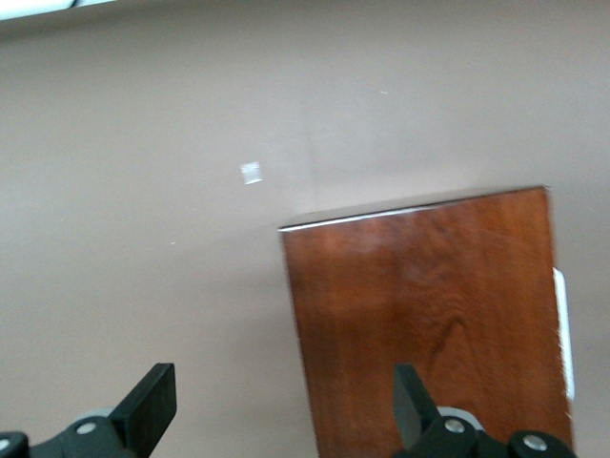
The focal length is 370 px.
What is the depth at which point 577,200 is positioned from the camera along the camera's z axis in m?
0.54

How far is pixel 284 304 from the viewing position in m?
0.58

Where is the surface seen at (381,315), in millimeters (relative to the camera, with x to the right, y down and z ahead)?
(73, 81, 363)

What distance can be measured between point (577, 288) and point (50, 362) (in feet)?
2.79

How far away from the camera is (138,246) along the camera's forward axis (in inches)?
22.99

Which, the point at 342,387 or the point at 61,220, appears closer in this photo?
the point at 342,387

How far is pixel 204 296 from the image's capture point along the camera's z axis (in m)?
0.59

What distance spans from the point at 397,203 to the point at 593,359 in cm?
38.8

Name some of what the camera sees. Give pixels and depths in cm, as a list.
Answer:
- handle (561,334): 35.6 cm

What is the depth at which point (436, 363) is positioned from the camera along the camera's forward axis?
1.198ft

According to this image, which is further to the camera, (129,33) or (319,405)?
(129,33)

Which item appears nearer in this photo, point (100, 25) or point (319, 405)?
point (319, 405)

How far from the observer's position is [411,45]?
532 millimetres

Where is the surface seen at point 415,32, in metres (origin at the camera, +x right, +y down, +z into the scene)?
(0.155, -0.289, 0.530)

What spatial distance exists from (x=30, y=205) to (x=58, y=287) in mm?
139

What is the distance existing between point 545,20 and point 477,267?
16.23 inches

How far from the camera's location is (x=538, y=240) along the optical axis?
347 mm

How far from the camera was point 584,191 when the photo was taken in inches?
21.23
